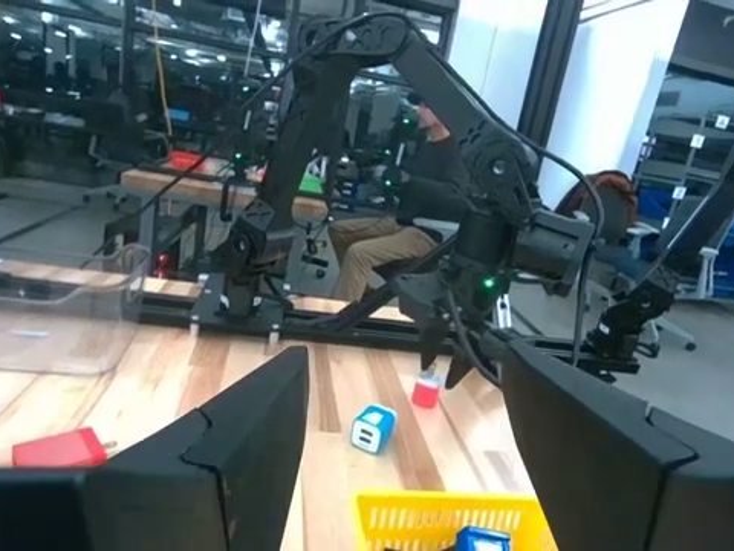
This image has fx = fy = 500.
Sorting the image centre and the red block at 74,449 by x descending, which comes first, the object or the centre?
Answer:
the centre
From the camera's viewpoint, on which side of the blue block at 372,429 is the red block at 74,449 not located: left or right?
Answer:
right
